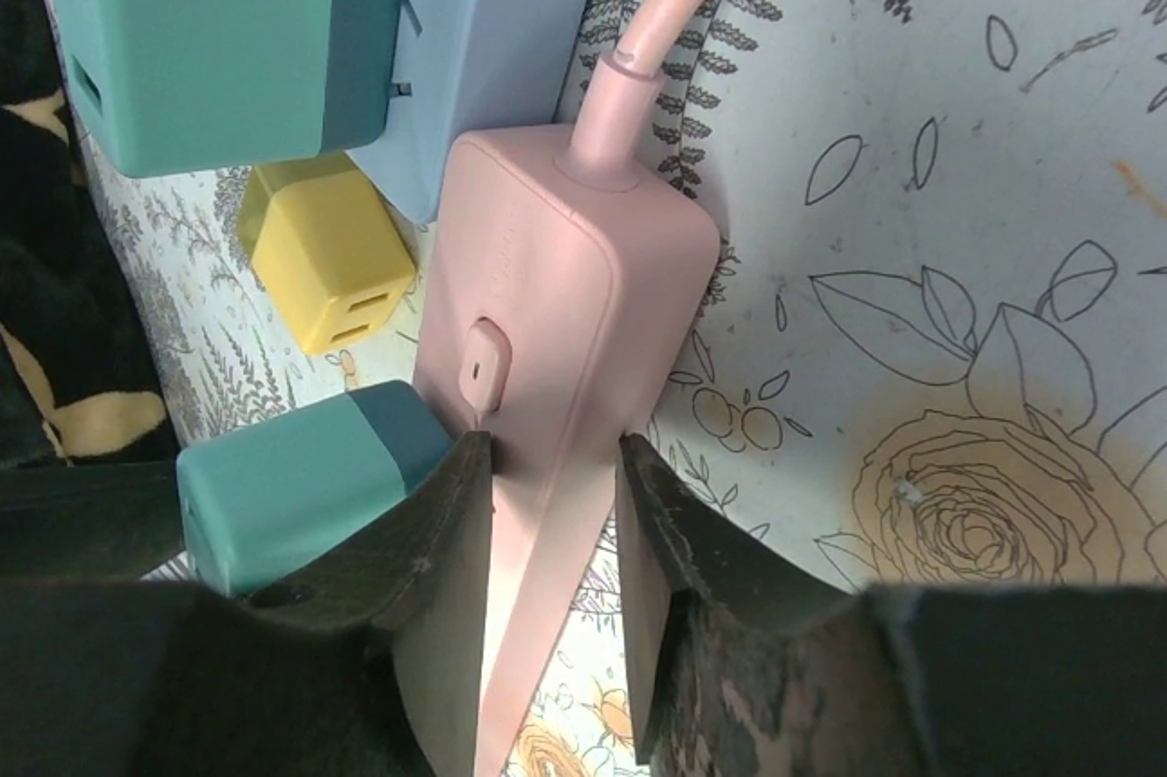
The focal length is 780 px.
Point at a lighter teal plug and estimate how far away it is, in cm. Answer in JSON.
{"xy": [291, 480], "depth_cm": 13.3}
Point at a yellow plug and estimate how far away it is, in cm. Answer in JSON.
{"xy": [332, 267], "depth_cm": 19.1}
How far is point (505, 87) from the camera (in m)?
0.133
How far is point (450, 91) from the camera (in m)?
0.127
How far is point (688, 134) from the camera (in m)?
0.128
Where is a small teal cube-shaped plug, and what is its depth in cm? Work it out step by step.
Location: (226, 9)
Edges: (60, 44), (394, 44)
Size in pixels = 394 - 60 = 334 px
True size ~ 5.0 cm
Distance from the camera = focal length * true size / size in pixels = 780 * 5.0 / 334 = 11.7 cm
